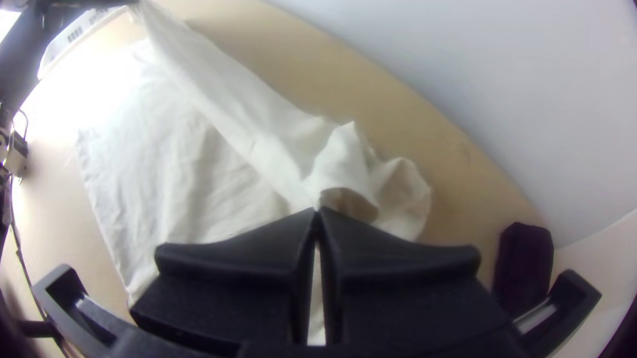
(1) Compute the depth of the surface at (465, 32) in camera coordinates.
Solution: around 296 millimetres
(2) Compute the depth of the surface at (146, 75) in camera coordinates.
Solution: around 280 millimetres
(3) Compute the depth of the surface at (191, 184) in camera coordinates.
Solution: around 241 millimetres
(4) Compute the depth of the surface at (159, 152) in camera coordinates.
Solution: around 245 millimetres
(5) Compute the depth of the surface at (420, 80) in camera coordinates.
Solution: around 439 millimetres
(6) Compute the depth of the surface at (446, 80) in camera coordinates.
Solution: around 398 millimetres
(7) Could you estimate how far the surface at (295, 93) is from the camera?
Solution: around 317 millimetres
